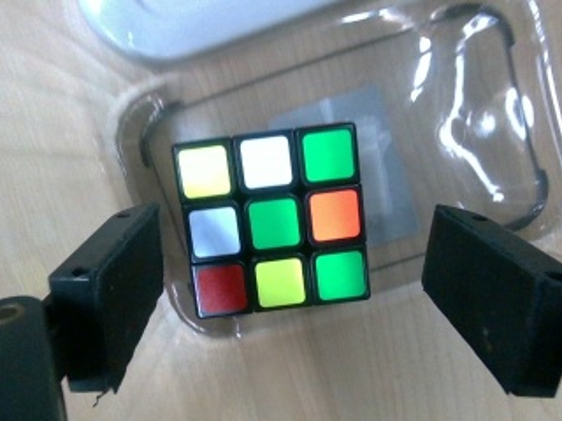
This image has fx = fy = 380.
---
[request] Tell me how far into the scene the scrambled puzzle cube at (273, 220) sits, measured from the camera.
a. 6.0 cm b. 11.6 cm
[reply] b
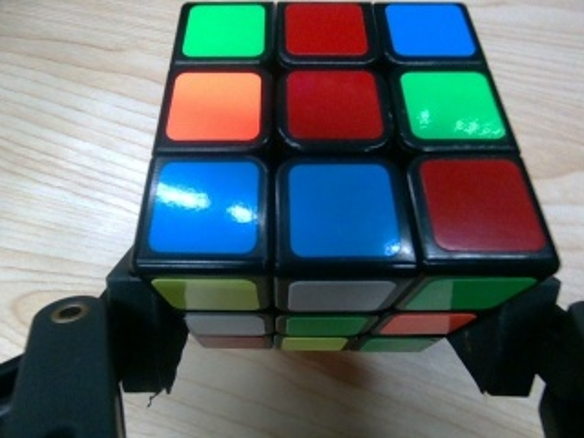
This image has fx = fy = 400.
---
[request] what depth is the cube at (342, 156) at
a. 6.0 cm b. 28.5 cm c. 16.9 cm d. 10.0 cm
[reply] a
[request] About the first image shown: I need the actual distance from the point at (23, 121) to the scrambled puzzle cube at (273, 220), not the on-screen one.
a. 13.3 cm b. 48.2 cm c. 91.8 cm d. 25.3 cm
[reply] a
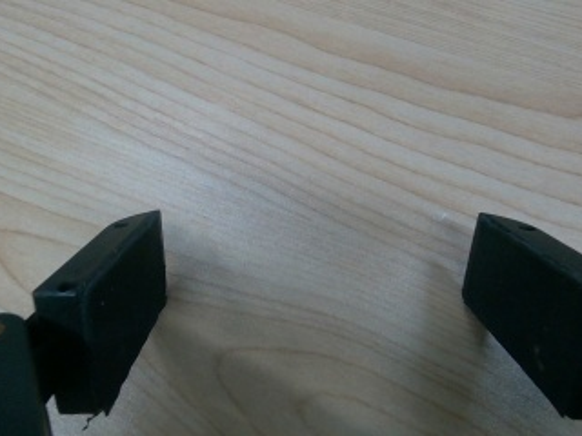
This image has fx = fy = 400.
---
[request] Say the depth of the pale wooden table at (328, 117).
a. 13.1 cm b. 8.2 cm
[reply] a
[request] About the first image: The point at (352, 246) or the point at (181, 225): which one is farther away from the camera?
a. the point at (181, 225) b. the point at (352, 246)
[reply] a
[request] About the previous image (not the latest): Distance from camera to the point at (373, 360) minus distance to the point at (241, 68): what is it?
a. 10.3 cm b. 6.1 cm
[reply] b
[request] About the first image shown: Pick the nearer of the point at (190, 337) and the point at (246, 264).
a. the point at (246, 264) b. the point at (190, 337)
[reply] a
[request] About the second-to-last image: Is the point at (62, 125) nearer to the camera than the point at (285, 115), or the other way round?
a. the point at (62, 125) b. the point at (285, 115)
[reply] b
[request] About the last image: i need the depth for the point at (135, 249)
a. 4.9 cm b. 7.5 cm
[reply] b
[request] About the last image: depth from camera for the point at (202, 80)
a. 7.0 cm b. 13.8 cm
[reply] b
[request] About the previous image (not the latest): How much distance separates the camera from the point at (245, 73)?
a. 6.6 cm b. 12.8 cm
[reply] a
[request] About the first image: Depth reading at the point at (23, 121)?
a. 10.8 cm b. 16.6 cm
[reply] b
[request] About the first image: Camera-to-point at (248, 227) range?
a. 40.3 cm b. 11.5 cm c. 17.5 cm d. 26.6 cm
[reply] b
